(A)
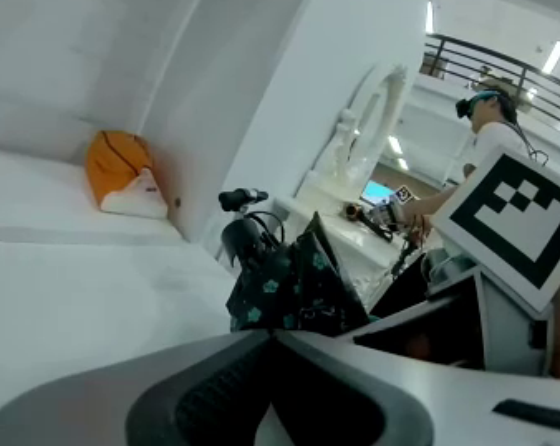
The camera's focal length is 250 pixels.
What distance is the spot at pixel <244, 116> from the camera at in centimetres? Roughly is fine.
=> ~31 cm
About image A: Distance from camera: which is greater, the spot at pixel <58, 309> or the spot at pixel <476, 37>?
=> The spot at pixel <476, 37>
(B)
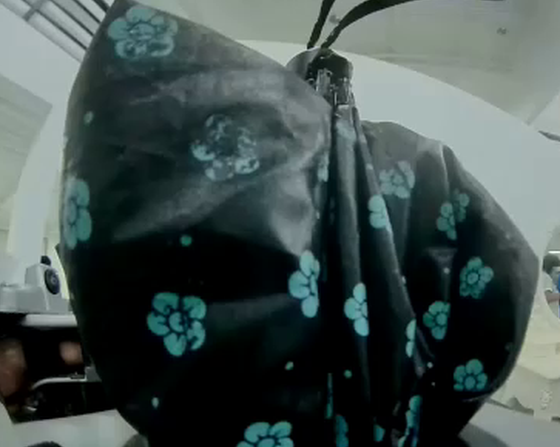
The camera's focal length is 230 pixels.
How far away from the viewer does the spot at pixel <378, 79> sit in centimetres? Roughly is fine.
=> ~178 cm
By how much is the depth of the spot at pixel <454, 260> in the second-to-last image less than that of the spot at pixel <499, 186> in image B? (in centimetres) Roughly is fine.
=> 113 cm
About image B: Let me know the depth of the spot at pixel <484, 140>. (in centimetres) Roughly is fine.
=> ~137 cm
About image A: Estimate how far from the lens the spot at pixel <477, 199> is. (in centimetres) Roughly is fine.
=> ~12 cm
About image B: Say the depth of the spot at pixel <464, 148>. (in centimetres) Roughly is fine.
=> ~140 cm
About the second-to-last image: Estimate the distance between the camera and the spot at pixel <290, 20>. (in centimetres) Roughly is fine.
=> ~27 cm
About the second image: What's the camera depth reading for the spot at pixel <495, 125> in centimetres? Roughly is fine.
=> ~138 cm
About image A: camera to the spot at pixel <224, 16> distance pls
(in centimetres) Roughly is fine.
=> ~33 cm
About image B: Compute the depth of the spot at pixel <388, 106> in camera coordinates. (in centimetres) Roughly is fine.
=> ~167 cm
